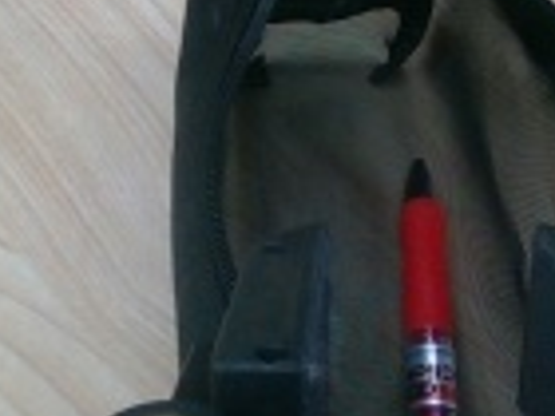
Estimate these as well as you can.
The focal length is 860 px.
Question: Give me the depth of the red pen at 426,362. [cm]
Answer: 19.7 centimetres

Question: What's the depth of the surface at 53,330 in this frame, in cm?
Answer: 20.9 centimetres

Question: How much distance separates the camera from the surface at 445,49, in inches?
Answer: 9.7 inches

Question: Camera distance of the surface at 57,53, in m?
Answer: 0.263 metres

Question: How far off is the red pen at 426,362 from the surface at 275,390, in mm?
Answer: 126 millimetres

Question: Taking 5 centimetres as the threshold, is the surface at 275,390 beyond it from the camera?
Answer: Yes

